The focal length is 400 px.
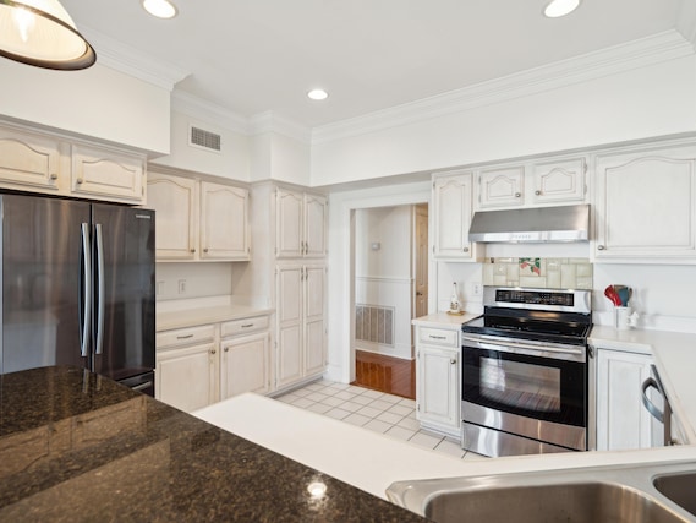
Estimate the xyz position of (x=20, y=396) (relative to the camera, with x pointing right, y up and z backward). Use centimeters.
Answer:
(-82, -34, -97)

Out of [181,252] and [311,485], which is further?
[181,252]

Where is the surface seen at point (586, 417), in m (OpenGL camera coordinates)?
(1.47, -0.96, -2.55)

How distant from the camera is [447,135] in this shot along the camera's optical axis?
324 centimetres

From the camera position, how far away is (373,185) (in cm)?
407

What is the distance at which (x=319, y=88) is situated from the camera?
3057 millimetres

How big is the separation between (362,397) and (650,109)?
3.19m

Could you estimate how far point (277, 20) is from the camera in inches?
85.9

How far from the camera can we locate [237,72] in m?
2.79

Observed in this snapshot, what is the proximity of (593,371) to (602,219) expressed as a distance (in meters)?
1.00

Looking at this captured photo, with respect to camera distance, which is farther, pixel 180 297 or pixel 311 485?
pixel 180 297

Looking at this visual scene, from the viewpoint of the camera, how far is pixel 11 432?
0.76 m

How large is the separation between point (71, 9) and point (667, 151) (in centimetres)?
352

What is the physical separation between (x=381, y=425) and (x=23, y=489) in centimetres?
306

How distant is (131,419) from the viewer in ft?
2.76

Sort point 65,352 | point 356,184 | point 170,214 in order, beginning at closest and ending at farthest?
point 65,352 → point 170,214 → point 356,184

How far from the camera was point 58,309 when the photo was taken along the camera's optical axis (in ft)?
6.90

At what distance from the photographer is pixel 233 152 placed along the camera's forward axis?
144 inches

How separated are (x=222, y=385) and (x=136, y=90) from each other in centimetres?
233

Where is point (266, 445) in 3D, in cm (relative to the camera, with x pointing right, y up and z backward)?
(-21, -47, -102)

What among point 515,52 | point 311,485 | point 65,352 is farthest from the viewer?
point 515,52

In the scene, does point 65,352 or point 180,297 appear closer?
point 65,352

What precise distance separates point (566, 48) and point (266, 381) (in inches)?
137
